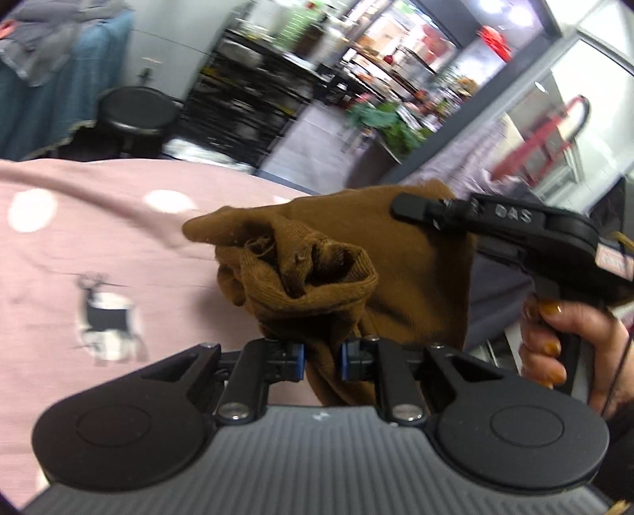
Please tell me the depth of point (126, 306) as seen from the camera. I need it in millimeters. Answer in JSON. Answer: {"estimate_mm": 270}
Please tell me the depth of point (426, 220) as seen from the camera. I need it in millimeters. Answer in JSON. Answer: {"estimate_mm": 179}
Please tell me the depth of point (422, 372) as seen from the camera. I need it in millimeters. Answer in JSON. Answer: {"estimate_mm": 89}
